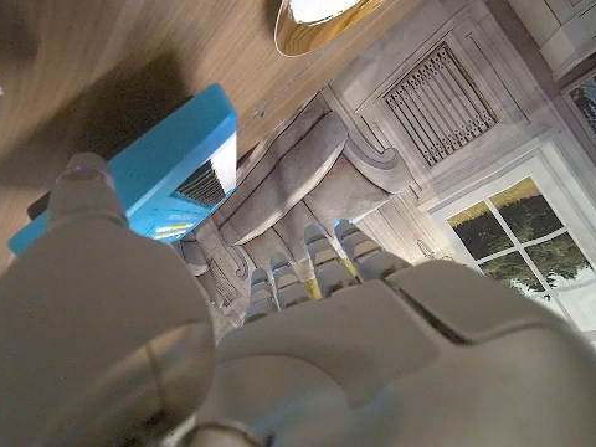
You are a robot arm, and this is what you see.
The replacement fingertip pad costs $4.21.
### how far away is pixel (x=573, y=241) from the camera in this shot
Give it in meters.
Approx. 0.664 m

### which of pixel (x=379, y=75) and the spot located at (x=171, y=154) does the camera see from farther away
Pixel (x=379, y=75)

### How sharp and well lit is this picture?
It is fairly dim and a little soft and grainy, with a dark shadow on the tabletop.

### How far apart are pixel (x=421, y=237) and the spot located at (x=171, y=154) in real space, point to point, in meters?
Approx. 0.727 m

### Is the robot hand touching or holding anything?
Possibly a bright blue object by its thumb

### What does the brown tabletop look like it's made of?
It appears to be wood or a wood-look laminate.

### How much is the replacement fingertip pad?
$4.21

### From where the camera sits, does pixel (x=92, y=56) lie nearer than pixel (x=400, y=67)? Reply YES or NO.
YES

